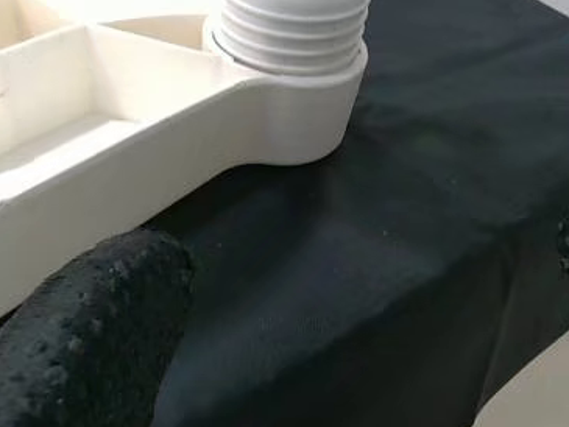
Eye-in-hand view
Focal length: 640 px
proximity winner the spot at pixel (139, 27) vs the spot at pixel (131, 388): the spot at pixel (131, 388)
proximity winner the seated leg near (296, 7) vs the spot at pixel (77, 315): the spot at pixel (77, 315)
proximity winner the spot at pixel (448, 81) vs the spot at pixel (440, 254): the spot at pixel (440, 254)
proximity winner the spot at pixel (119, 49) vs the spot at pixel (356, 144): the spot at pixel (119, 49)
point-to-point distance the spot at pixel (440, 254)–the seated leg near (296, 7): 3.6 in
